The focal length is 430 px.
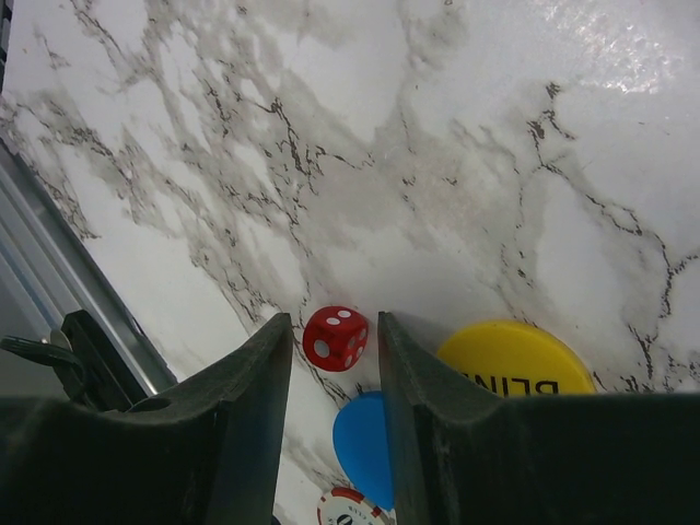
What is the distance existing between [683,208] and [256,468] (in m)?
0.114

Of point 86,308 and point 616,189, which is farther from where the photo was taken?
point 86,308

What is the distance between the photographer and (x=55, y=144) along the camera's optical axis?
0.244m

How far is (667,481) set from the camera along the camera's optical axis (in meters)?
0.030

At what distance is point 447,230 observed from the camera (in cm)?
13.2

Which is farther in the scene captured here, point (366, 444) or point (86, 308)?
point (86, 308)

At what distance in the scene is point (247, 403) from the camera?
86 mm

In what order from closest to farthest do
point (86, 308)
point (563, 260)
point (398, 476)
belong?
point (398, 476)
point (563, 260)
point (86, 308)

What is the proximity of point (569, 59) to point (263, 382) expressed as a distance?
10.8 cm

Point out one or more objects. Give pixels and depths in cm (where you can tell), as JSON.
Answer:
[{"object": "blue disc", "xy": [366, 443], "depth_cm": 16.3}, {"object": "yellow disc", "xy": [514, 354], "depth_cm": 12.5}, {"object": "red-and-white chip", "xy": [350, 509]}, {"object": "small red die", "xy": [336, 338], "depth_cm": 14.5}]

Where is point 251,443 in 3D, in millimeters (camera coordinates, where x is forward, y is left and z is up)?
(88, 21, -37)

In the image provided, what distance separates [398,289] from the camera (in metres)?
0.147

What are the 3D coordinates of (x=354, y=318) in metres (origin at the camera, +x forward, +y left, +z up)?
(0.153, -0.001, -0.019)

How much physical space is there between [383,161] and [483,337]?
0.063 metres

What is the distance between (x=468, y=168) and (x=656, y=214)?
4.8cm

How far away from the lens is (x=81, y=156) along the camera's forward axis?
0.763 feet

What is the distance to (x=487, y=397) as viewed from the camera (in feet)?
0.247

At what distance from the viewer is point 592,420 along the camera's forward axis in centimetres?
3.3
